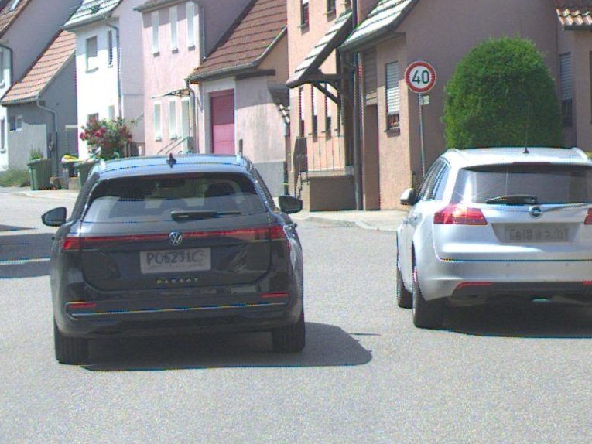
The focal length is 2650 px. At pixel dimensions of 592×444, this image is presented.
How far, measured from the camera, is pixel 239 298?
58.3 ft

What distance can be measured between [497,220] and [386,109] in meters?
34.5

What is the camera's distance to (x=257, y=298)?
1772 cm

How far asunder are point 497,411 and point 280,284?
343cm

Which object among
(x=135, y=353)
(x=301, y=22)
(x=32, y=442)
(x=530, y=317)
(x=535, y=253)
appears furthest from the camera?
(x=301, y=22)

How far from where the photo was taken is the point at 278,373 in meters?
17.1

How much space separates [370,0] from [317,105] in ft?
31.8

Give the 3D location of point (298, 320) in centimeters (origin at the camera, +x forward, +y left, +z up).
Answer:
(1787, -1, -66)

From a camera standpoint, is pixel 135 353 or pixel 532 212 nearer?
pixel 135 353

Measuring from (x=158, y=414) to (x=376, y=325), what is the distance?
21.7 feet

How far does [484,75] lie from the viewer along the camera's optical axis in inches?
1909

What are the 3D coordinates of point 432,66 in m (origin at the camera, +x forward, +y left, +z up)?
(49.92, -2.58, 2.91)

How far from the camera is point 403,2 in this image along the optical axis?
53.2 meters

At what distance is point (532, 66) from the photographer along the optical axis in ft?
158

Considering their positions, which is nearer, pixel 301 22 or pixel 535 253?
pixel 535 253

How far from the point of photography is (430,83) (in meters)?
50.1

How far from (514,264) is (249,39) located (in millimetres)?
55242

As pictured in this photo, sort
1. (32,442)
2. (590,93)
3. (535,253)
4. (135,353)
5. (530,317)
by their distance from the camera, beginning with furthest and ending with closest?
(590,93) > (530,317) > (535,253) > (135,353) > (32,442)

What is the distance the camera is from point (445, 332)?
67.0 ft

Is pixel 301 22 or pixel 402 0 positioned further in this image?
pixel 301 22

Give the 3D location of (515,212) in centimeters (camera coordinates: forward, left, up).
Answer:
(2083, -172, 7)

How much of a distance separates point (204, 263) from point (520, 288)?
4.63 meters

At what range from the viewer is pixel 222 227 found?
17.7 m
